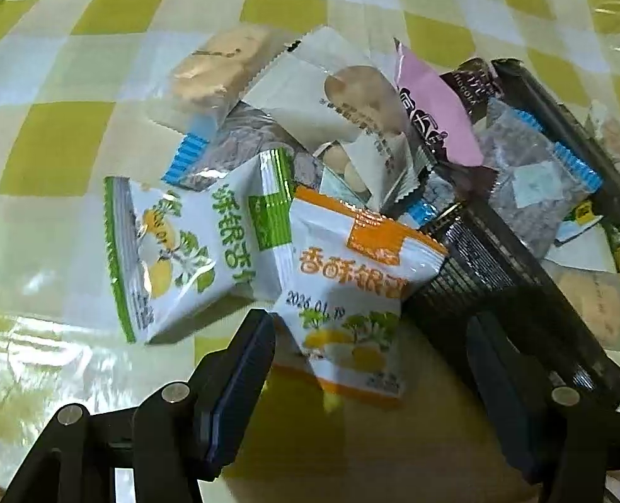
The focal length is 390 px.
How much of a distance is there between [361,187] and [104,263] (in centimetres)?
11.0

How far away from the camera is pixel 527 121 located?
0.598 feet

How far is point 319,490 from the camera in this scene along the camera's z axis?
5.05 inches

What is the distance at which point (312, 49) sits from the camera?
150 millimetres

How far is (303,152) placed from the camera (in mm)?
157

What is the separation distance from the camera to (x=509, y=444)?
0.07 m

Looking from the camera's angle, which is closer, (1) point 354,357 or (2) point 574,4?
(1) point 354,357

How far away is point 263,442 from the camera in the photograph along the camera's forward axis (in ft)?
0.43

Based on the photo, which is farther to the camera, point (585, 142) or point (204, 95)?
point (585, 142)

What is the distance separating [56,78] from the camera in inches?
6.73

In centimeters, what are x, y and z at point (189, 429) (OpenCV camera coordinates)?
(-2.7, 3.8, 7.5)

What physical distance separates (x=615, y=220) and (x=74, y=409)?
263mm

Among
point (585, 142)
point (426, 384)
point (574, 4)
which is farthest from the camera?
point (574, 4)

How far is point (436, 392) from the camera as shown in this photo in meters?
0.15

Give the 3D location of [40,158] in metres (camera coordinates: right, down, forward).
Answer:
(-0.135, -0.041, 0.154)

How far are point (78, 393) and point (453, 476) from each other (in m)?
0.15

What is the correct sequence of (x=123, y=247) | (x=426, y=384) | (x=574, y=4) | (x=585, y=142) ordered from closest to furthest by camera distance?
(x=123, y=247)
(x=426, y=384)
(x=585, y=142)
(x=574, y=4)

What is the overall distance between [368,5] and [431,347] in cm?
22.8

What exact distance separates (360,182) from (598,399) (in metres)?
0.14

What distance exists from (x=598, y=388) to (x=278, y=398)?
13.4cm

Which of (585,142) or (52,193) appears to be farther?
(585,142)

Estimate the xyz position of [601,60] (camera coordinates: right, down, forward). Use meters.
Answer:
(0.280, -0.184, 0.265)

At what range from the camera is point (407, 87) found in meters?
0.16
